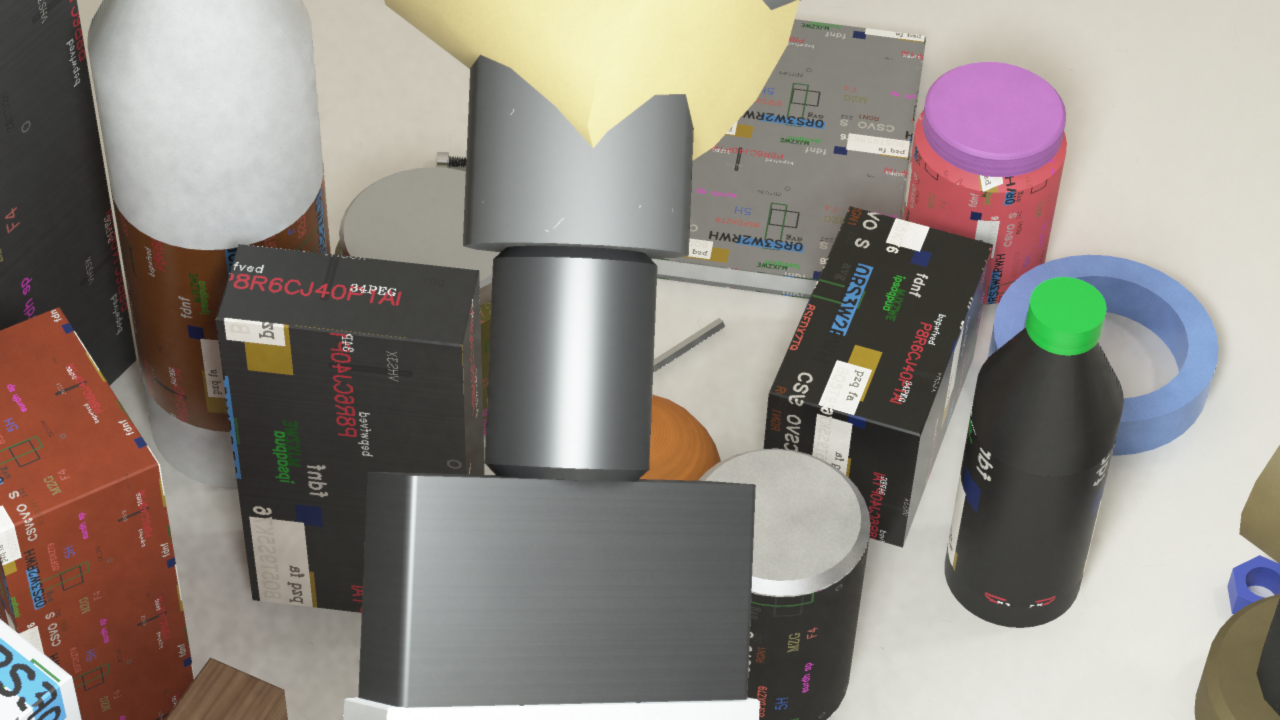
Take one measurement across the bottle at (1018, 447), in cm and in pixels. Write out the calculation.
Physical size: about 5.9 cm
Edge pixels: (966, 438), (1109, 465)
Size in the image = sqrt((1109 - 966)^2 + (465 - 438)^2) = 146 px
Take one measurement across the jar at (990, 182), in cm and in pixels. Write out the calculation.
Physical size: about 6.9 cm
Edge pixels: (910, 167), (1057, 196)
Size in the image = sqrt((1057 - 910)^2 + (196 - 167)^2) = 150 px
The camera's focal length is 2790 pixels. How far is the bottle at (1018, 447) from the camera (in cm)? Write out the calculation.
Depth = focal length * physical size / size in the image = 2790 * 5.9 / 146 = 112.7 cm
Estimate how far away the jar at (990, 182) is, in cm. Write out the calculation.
Depth = focal length * physical size / size in the image = 2790 * 6.9 / 150 = 128.3 cm
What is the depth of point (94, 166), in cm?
119.5
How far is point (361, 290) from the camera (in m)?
1.083
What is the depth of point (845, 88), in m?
1.411
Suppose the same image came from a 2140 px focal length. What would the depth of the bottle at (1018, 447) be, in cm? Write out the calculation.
Depth = focal length * physical size / size in the image = 2140 * 5.9 / 146 = 86.5 cm
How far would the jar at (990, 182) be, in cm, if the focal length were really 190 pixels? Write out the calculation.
Depth = focal length * physical size / size in the image = 190 * 6.9 / 150 = 8.7 cm
